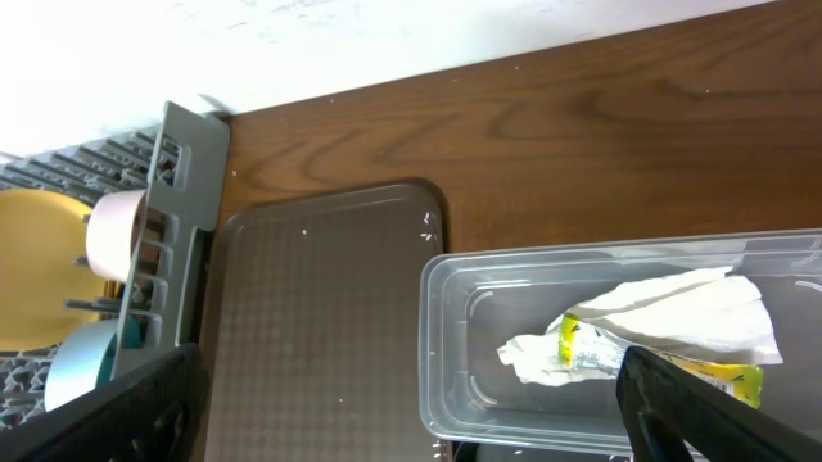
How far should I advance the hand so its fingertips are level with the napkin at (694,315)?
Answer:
Around 7.6 in
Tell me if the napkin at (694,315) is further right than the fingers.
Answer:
Yes
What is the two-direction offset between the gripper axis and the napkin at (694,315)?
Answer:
8.6 in right, 4.8 in down
